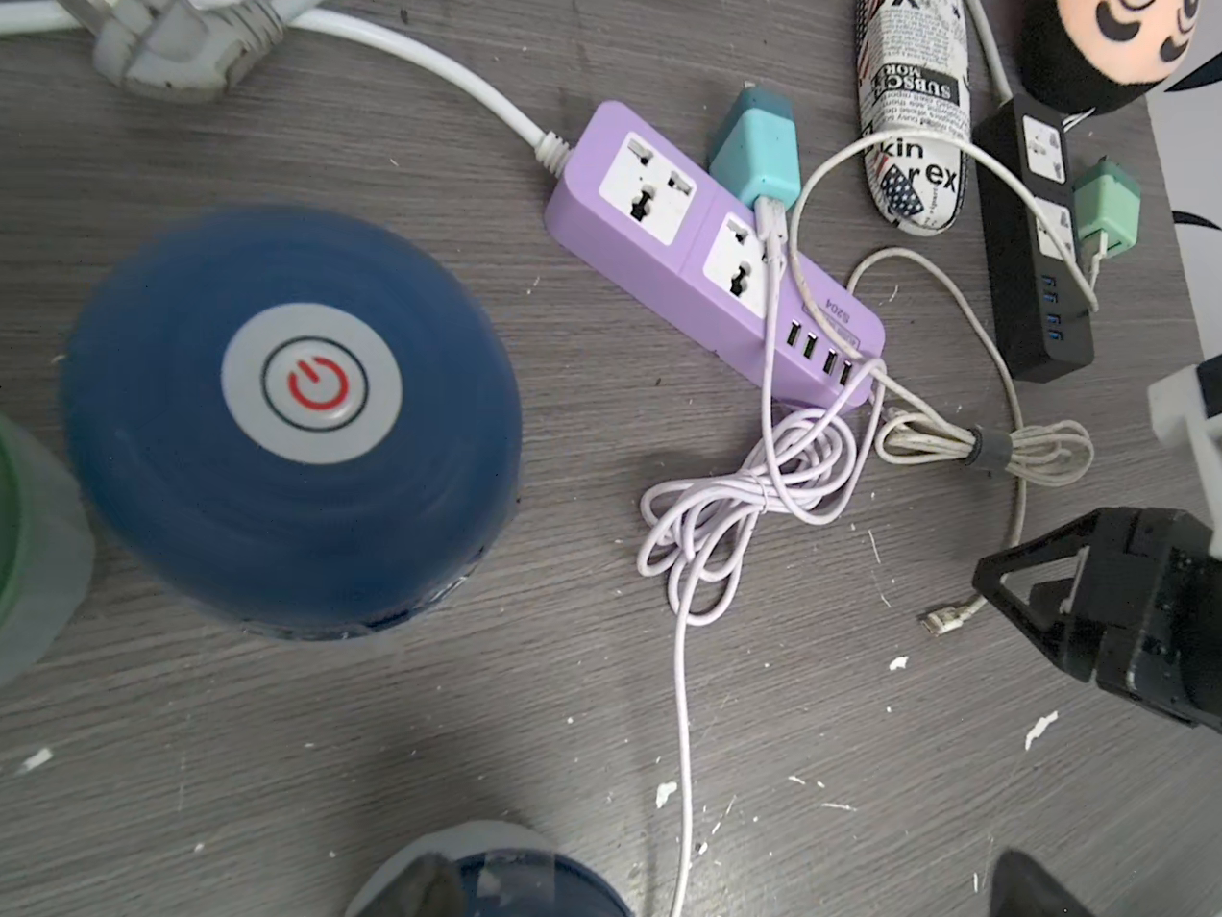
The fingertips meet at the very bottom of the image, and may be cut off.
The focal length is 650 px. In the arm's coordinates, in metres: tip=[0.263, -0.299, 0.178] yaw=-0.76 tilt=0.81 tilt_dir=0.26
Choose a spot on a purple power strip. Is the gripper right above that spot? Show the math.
Purple power strip: pixel (644, 216)
Spot straight below the gripper: (496, 761)
Error right in the picture ≈ 0.040 m
Error up in the picture ≈ 0.198 m
Picture right, in the arm's axes = (cos(yaw), sin(yaw)) = (cos(-0.76), sin(-0.76)) = (0.725, -0.689)
Picture up, in the arm's axes = (-sin(yaw), cos(yaw)) = (0.689, 0.725)
Move = error right * picture right + error up * picture up = 0.040 * (0.725, -0.689) + 0.198 * (0.689, 0.725) = (0.165, 0.116) m
Target = tip + move = (0.263, -0.299) + (0.165, 0.116) = (0.428, -0.183) m
Length of the move = sqrt(0.165^2 + 0.116^2) = 0.202 m
Lined up (within 0.02 m)? 0.202 >= 0.02, so no
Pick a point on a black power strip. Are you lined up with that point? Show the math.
Black power strip: pixel (1040, 312)
Spot straight below the gripper: (496, 761)
Error right in the picture ≈ 0.286 m
Error up in the picture ≈ 0.220 m
Picture right, in the arm's axes = (cos(yaw), sin(yaw)) = (cos(-0.76), sin(-0.76)) = (0.725, -0.689)
Picture up, in the arm's axes = (-sin(yaw), cos(yaw)) = (0.689, 0.725)
Move = error right * picture right + error up * picture up = 0.286 * (0.725, -0.689) + 0.220 * (0.689, 0.725) = (0.359, -0.038) m
Target = tip + move = (0.263, -0.299) + (0.359, -0.038) = (0.622, -0.337) m
Length of the move = sqrt(0.359^2 + (-0.038)^2) = 0.361 m
Lined up (within 0.02 m)? 0.361 >= 0.02, so no
